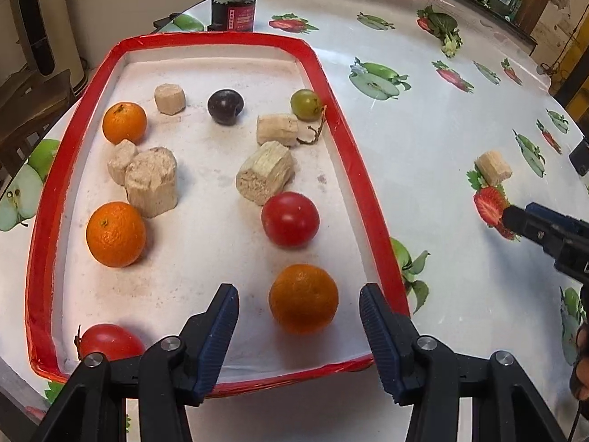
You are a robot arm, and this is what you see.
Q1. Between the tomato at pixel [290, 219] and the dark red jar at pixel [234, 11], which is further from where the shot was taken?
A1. the dark red jar

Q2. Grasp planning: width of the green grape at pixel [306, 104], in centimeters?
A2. about 2.7 cm

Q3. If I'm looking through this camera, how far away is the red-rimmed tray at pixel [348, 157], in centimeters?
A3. about 18.8 cm

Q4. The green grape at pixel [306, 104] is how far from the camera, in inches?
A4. about 8.3 in

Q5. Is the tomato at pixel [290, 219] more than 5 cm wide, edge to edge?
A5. no

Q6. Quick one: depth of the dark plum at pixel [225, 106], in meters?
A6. about 0.190 m

